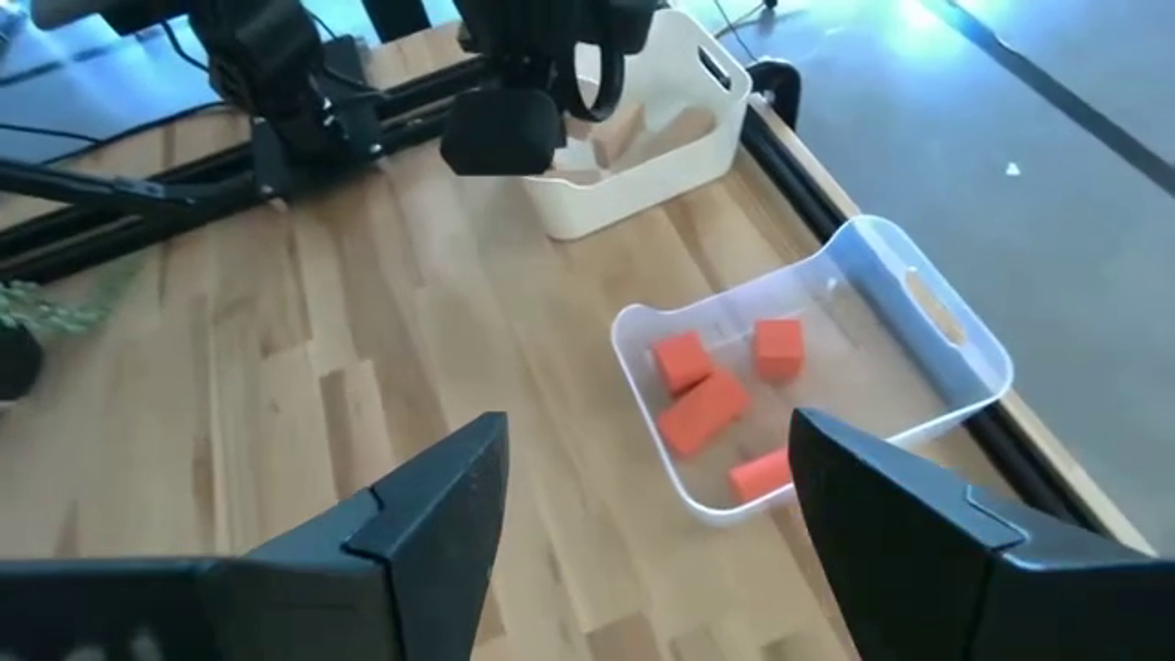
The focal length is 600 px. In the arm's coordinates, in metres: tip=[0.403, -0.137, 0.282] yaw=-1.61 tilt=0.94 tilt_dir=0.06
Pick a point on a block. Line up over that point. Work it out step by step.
Block: at (716, 403)
Going straight down, the gripper lands at: (685, 632)
Offset right in the picture ≈ 0.032 m
Offset up in the picture ≈ 0.139 m
Picture right, in the arm's axes = (cos(yaw), sin(yaw)) = (cos(-1.61), sin(-1.61)) = (-0.039, -0.999)
Picture up, in the arm's axes = (-sin(yaw), cos(yaw)) = (0.999, -0.039)
Move = offset right × picture right + offset up × picture up = 0.032 × (-0.039, -0.999) + 0.139 × (0.999, -0.039) = (0.138, -0.037) m
Target = tip + move = (0.403, -0.137) + (0.138, -0.037) = (0.541, -0.174) m
Length of the move = √(0.138² + (-0.037)²) = 0.143 m
Lined up before the move (within 0.02 m)? 0.143 ≥ 0.02, so no
